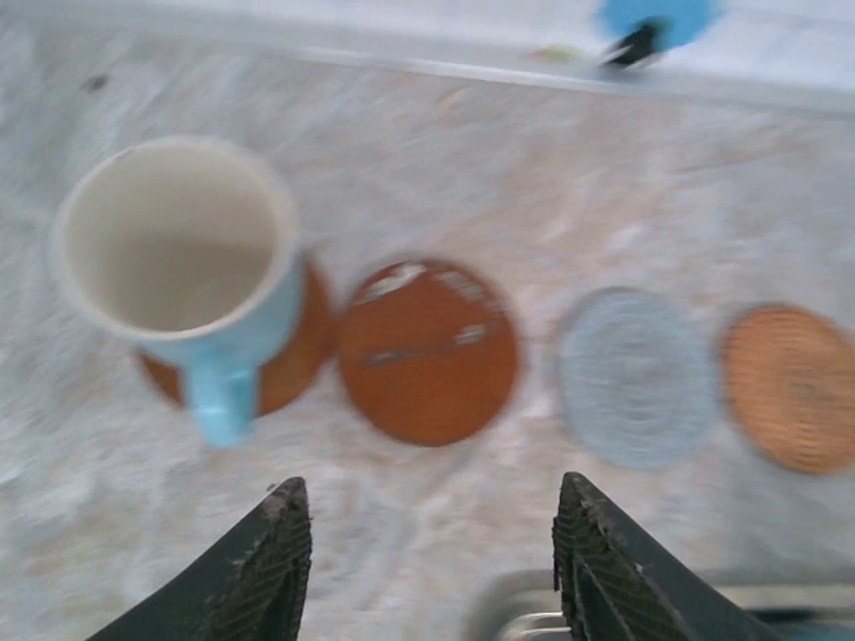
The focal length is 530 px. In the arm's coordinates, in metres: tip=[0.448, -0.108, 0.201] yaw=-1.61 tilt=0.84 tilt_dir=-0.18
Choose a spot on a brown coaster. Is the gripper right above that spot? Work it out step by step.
Brown coaster: at (301, 354)
Spot straight below the gripper: (376, 509)
Error right in the image ≈ -0.044 m
Error up in the image ≈ 0.080 m
Image right, in the arm's axes = (cos(yaw), sin(yaw)) = (cos(-1.61), sin(-1.61)) = (-0.039, -0.999)
Image up, in the arm's axes = (-sin(yaw), cos(yaw)) = (0.999, -0.039)
Move = error right · image right + error up · image up = -0.044 · (-0.039, -0.999) + 0.080 · (0.999, -0.039) = (0.082, 0.041) m
New position = tip + move = (0.448, -0.108) + (0.082, 0.041) = (0.530, -0.067) m
Length of the move = √(0.082² + 0.041²) = 0.092 m
Lined up (within 0.02 m)? 0.092 ≥ 0.02, so no
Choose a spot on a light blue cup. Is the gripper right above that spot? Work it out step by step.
Light blue cup: at (179, 267)
Spot straight below the gripper: (376, 509)
Error right in the image ≈ -0.102 m
Error up in the image ≈ 0.111 m
Image right, in the arm's axes = (cos(yaw), sin(yaw)) = (cos(-1.61), sin(-1.61)) = (-0.039, -0.999)
Image up, in the arm's axes = (-sin(yaw), cos(yaw)) = (0.999, -0.039)
Move = error right · image right + error up · image up = -0.102 · (-0.039, -0.999) + 0.111 · (0.999, -0.039) = (0.115, 0.098) m
New position = tip + move = (0.448, -0.108) + (0.115, 0.098) = (0.563, -0.010) m
Length of the move = √(0.115² + 0.098²) = 0.151 m
Lined up (within 0.02 m)? 0.151 ≥ 0.02, so no
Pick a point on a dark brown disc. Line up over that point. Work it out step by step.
Dark brown disc: at (428, 350)
Spot straight below the gripper: (376, 509)
Error right in the image ≈ 0.026 m
Error up in the image ≈ 0.085 m
Image right, in the arm's axes = (cos(yaw), sin(yaw)) = (cos(-1.61), sin(-1.61)) = (-0.039, -0.999)
Image up, in the arm's axes = (-sin(yaw), cos(yaw)) = (0.999, -0.039)
Move = error right · image right + error up · image up = 0.026 · (-0.039, -0.999) + 0.085 · (0.999, -0.039) = (0.084, -0.029) m
New position = tip + move = (0.448, -0.108) + (0.084, -0.029) = (0.532, -0.137) m
Length of the move = √(0.084² + (-0.029)²) = 0.089 m
Lined up already (within 0.02 m)? 0.089 ≥ 0.02, so no
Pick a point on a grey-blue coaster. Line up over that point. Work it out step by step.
Grey-blue coaster: at (639, 378)
Spot straight below the gripper: (376, 509)
Error right in the image ≈ 0.154 m
Error up in the image ≈ 0.073 m
Image right, in the arm's axes = (cos(yaw), sin(yaw)) = (cos(-1.61), sin(-1.61)) = (-0.039, -0.999)
Image up, in the arm's axes = (-sin(yaw), cos(yaw)) = (0.999, -0.039)
Move = error right · image right + error up · image up = 0.154 · (-0.039, -0.999) + 0.073 · (0.999, -0.039) = (0.067, -0.157) m
New position = tip + move = (0.448, -0.108) + (0.067, -0.157) = (0.515, -0.265) m
Length of the move = √(0.067² + (-0.157)²) = 0.171 m
Lined up already (within 0.02 m)? 0.171 ≥ 0.02, so no
